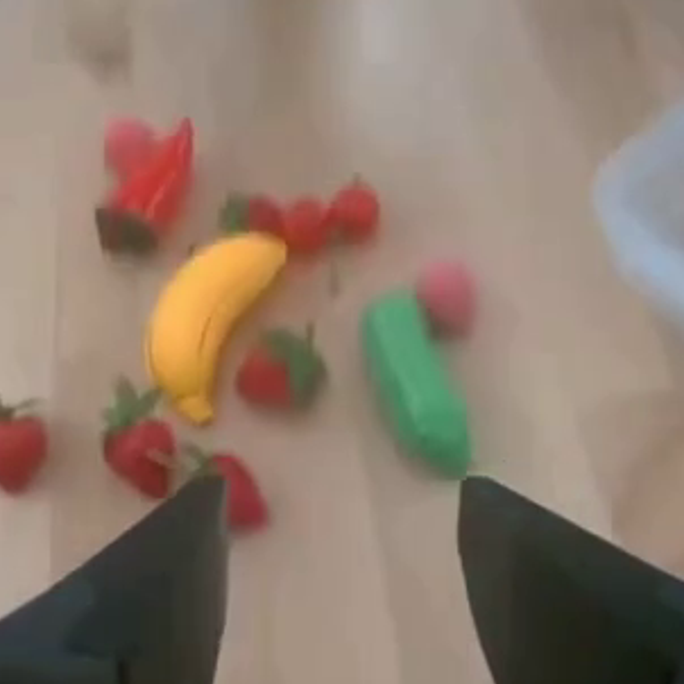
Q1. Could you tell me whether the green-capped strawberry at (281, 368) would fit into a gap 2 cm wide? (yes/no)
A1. No

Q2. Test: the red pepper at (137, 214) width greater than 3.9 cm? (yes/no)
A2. No

